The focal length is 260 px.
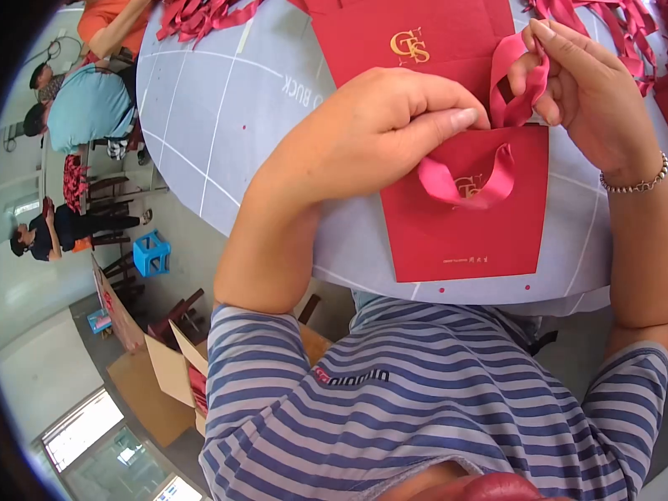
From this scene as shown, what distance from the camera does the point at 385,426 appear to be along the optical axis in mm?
162

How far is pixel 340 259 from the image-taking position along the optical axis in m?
0.269

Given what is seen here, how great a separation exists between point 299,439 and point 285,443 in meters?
0.011

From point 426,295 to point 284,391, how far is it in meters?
0.161

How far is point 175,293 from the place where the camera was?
2.018 metres

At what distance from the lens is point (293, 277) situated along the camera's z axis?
243 mm

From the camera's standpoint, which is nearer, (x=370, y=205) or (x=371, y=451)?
(x=371, y=451)

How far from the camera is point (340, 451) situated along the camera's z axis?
141 mm

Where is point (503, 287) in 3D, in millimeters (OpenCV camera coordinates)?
(161, 36, 205)

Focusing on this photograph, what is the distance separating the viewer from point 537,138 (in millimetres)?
126

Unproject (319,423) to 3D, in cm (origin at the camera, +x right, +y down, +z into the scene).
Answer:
(-1.6, 13.1, 16.4)

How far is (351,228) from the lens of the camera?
25.4 centimetres

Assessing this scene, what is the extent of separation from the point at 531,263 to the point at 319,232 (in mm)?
217

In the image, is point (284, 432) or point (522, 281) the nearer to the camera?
point (284, 432)

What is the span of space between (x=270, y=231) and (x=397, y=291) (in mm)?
141

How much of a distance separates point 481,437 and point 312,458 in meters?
0.125

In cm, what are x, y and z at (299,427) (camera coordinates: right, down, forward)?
(-3.1, 13.1, 15.8)

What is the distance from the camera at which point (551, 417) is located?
4.55 inches

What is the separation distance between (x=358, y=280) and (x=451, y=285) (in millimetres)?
95

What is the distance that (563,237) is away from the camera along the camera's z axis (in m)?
0.169

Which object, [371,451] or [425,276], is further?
[425,276]
